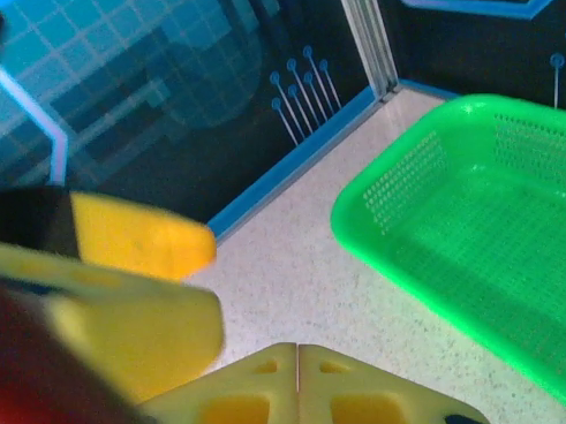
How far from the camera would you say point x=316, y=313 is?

552 mm

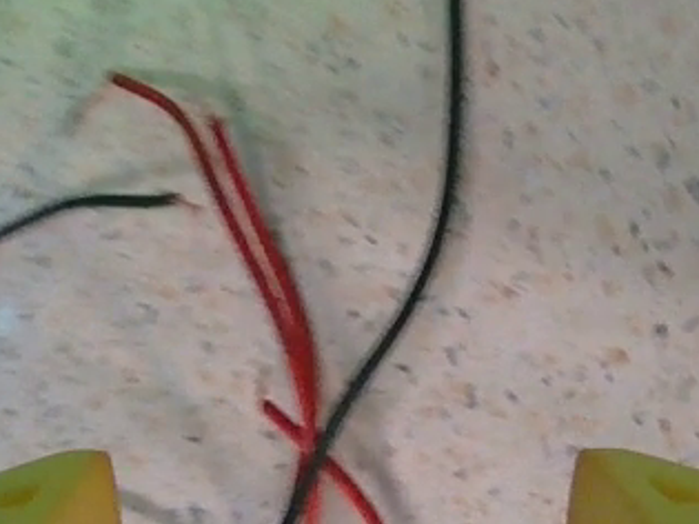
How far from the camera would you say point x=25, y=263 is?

219 mm

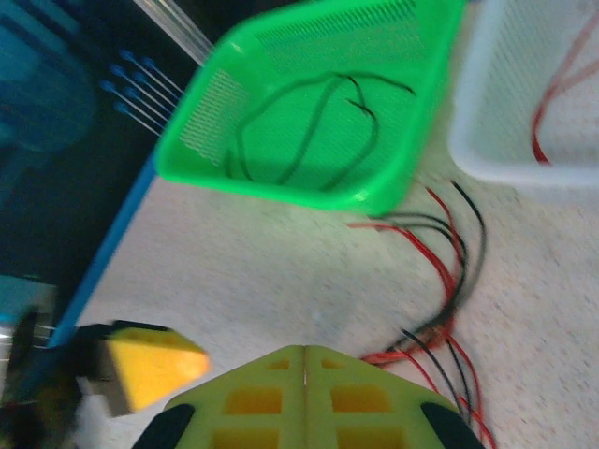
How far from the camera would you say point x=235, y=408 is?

72 mm

